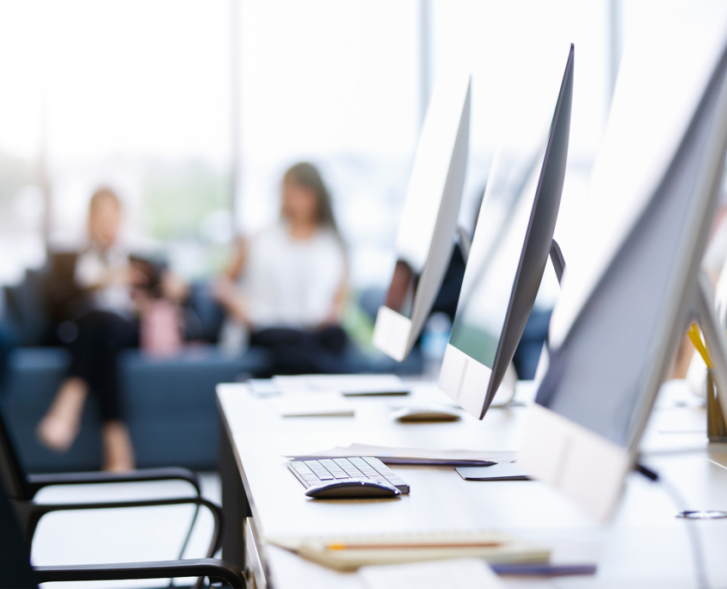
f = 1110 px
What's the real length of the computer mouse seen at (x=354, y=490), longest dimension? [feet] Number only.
0.4
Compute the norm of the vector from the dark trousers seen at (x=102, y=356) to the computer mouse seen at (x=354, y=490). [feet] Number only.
8.1
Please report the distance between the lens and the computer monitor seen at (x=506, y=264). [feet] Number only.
4.6
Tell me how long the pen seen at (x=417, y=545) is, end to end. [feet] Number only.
0.6
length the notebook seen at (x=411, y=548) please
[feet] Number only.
0.9
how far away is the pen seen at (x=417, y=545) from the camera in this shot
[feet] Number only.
3.6
